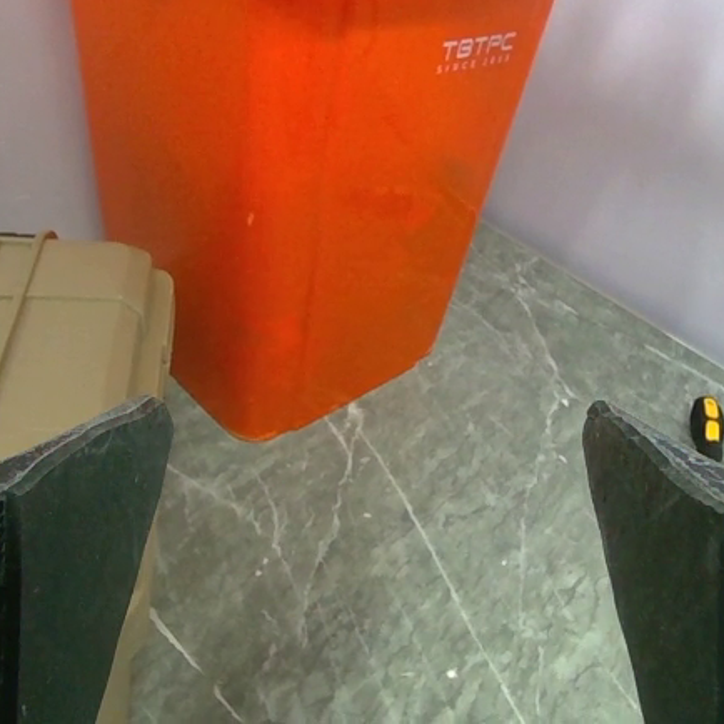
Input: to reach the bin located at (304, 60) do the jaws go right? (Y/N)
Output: N
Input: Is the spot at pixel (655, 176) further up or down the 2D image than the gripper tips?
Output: up
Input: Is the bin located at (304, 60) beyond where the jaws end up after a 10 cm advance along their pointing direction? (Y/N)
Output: Y
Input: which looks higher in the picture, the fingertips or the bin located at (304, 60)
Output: the bin located at (304, 60)
